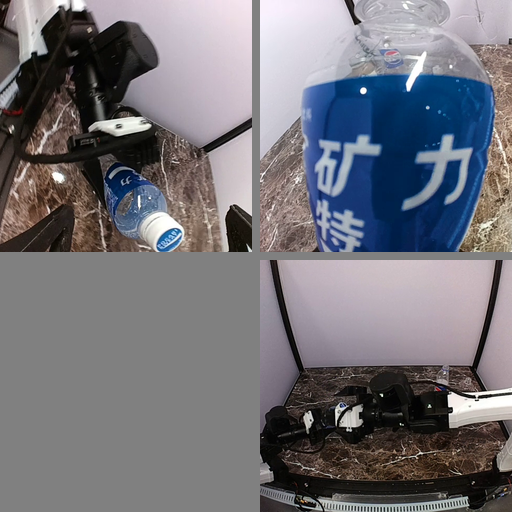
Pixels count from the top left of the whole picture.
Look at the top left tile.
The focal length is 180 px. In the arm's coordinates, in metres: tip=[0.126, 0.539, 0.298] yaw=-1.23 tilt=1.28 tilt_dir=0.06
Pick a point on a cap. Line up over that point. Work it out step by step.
Cap: at (162, 235)
Spot straight below the gripper: (45, 231)
Gap right in the picture ≈ 0.033 m
Gap up in the picture ≈ -0.006 m
Picture right, in the arm's axes = (cos(yaw), sin(yaw)) = (cos(-1.23), sin(-1.23)) = (0.334, -0.942)
Picture up, in the arm's axes = (-sin(yaw), cos(yaw)) = (0.942, 0.334)
Move = gap right × picture right + gap up × picture up = 0.033 × (0.334, -0.942) + (-0.006) × (0.942, 0.334) = (0.005, -0.033) m
Target = tip + move = (0.126, 0.539) + (0.005, -0.033) = (0.131, 0.506) m
Length of the move = √(0.005² + (-0.033)²) = 0.033 m
Lined up to begin with (within 0.02 m)? 0.033 ≥ 0.02, so no
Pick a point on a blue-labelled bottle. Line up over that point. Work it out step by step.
Blue-labelled bottle: at (126, 195)
Spot straight below the gripper: (45, 231)
Gap right in the picture ≈ 0.022 m
Gap up in the picture ≈ 0.034 m
Picture right, in the arm's axes = (cos(yaw), sin(yaw)) = (cos(-1.23), sin(-1.23)) = (0.334, -0.942)
Picture up, in the arm's axes = (-sin(yaw), cos(yaw)) = (0.942, 0.334)
Move = gap right × picture right + gap up × picture up = 0.022 × (0.334, -0.942) + 0.034 × (0.942, 0.334) = (0.039, -0.009) m
Target = tip + move = (0.126, 0.539) + (0.039, -0.009) = (0.165, 0.530) m
Length of the move = √(0.039² + (-0.009)²) = 0.040 m
Lined up to begin with (within 0.02 m)? 0.040 ≥ 0.02, so no
